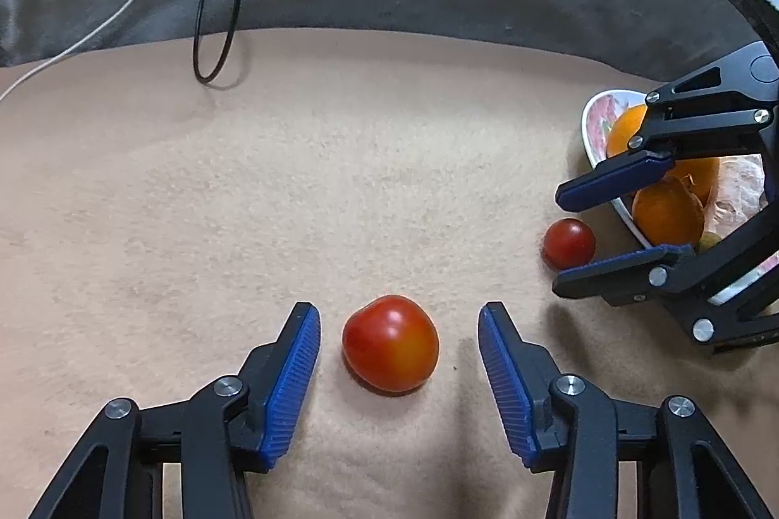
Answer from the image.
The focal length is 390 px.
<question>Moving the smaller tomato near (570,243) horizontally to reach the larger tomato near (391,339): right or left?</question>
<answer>left</answer>
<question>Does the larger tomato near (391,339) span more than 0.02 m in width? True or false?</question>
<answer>True</answer>
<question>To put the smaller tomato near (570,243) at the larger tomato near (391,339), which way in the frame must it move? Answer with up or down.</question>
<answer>down</answer>
